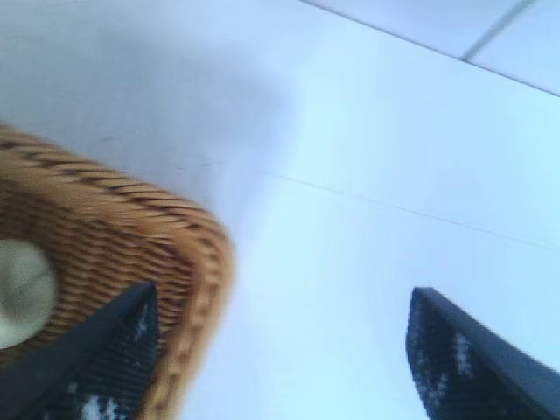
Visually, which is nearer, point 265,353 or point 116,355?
point 116,355

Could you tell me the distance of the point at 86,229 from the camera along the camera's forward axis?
293 millimetres

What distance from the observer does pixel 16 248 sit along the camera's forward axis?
0.271 m

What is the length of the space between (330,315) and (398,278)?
5.2cm

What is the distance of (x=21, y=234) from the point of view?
0.292m

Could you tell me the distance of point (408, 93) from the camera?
313mm

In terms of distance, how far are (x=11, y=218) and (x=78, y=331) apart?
0.797ft

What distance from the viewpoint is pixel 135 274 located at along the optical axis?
28.9 centimetres

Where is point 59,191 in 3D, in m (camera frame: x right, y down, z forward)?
(-0.132, -0.005, 0.268)

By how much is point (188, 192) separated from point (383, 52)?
0.548ft

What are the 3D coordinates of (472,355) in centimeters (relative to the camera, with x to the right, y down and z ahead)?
(3.6, 3.0, 8.7)

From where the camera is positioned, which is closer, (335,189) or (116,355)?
(116,355)

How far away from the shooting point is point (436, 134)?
0.309 m

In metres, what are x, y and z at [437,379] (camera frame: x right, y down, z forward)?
(0.035, 0.041, 0.103)

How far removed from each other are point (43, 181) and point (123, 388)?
7.77 inches

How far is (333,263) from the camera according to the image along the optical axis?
0.300 metres

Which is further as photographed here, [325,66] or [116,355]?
[325,66]

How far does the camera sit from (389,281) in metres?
0.299

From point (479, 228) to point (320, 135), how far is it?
124mm

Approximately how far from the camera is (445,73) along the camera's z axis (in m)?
0.314

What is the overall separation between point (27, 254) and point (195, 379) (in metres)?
0.131
